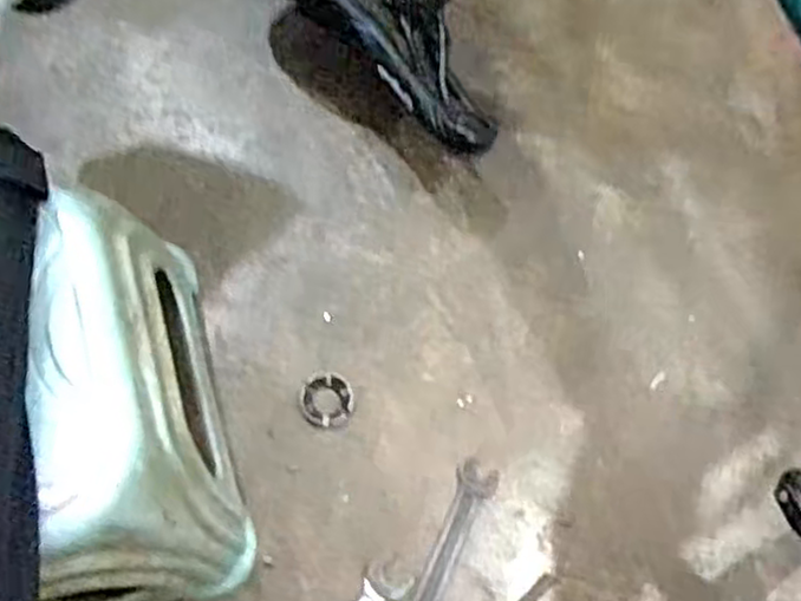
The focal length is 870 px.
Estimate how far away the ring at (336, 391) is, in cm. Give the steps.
Opposite edges: (327, 372), (327, 430)
Actual size ≈ 4.5 cm
Size in pixels = 430 - 372 = 58 px
Distance from the camera = focal length × actual size / size in pixels = 870 × 4.5 / 58 = 67.5 cm
